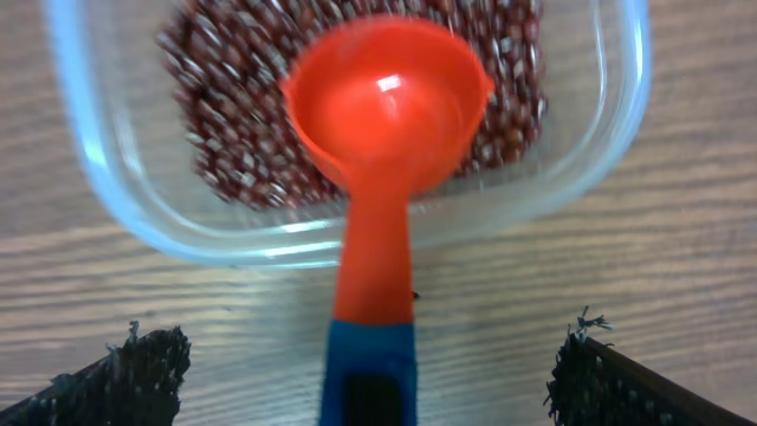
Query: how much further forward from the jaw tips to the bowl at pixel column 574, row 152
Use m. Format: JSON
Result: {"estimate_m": 0.10}
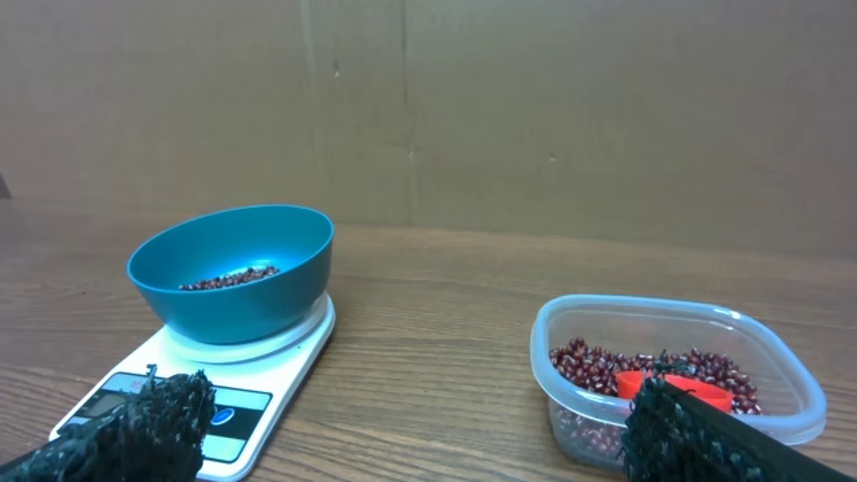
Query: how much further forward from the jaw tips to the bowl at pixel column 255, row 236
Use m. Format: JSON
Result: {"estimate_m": 0.34}
